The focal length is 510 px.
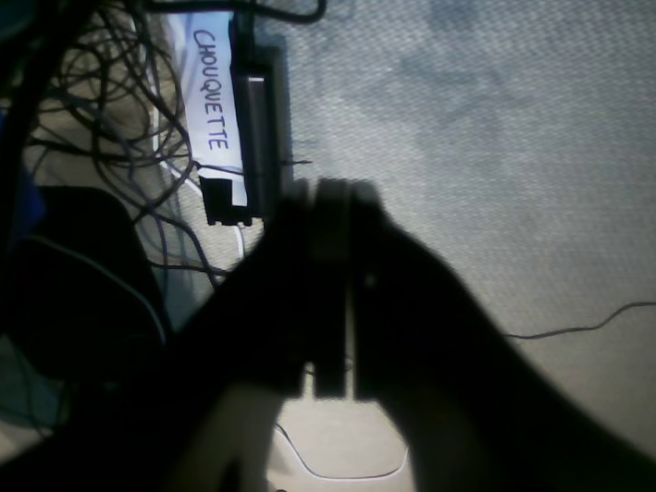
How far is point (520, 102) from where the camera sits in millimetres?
594

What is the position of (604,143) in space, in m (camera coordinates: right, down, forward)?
(0.341, -0.126, 0.618)

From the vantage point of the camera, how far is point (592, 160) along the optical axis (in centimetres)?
63.2

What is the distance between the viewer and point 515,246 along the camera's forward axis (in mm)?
711

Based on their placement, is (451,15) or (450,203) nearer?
(451,15)

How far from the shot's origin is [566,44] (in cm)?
55.3

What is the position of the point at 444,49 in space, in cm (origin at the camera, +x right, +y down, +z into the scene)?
(13.0, -21.8, 56.2)

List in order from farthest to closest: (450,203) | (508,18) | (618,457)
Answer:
(450,203) > (508,18) > (618,457)

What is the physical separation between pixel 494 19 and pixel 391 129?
0.532 feet

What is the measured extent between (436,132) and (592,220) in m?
0.26

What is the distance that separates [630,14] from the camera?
53.1 centimetres

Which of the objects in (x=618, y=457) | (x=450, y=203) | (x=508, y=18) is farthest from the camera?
(x=450, y=203)

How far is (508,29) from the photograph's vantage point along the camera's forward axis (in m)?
0.55

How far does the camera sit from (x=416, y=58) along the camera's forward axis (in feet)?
1.87

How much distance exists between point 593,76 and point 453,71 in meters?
0.16

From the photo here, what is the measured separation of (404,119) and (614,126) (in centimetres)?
25.4

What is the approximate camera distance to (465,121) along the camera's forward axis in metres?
0.61

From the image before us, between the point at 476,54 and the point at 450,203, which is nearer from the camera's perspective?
the point at 476,54

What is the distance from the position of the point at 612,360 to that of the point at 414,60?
1.982ft

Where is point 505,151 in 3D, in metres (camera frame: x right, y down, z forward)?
(0.222, -0.119, 0.631)

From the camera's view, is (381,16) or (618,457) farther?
(381,16)

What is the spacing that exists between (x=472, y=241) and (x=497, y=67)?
23.9 centimetres

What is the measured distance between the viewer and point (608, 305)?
0.77 metres
